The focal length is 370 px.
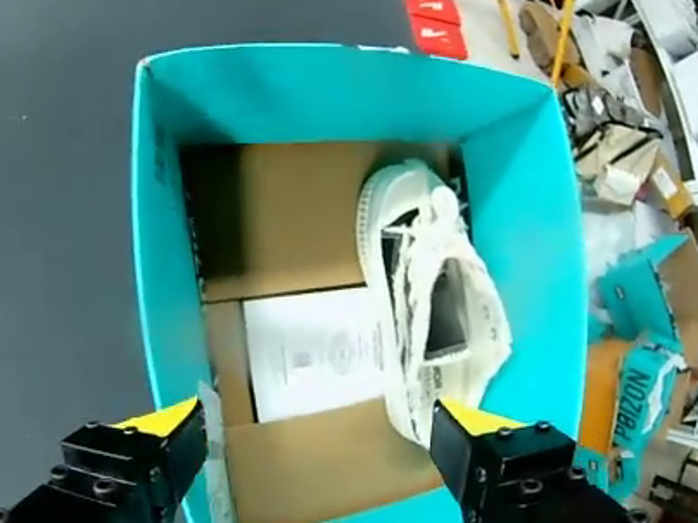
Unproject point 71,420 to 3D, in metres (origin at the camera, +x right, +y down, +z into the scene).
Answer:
(-0.257, 0.147, 0.244)

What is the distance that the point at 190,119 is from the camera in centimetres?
22.6

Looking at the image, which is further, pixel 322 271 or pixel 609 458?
pixel 609 458

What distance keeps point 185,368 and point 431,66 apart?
238mm

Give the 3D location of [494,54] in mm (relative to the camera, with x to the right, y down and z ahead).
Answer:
(685, -954, 1392)

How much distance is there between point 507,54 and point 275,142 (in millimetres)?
1642

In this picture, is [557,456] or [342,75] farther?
[342,75]

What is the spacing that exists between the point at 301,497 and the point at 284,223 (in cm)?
26.9

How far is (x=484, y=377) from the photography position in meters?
0.282

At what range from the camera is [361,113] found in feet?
0.889

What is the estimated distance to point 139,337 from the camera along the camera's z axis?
0.273m

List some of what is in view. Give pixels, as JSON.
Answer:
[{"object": "shoe", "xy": [432, 290]}]

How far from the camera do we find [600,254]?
1181 mm

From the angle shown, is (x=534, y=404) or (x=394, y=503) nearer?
(x=534, y=404)

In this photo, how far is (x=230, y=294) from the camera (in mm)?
300

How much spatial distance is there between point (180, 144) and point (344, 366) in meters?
0.244

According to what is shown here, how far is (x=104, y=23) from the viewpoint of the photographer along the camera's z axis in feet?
0.859

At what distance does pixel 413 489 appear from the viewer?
13.63 inches
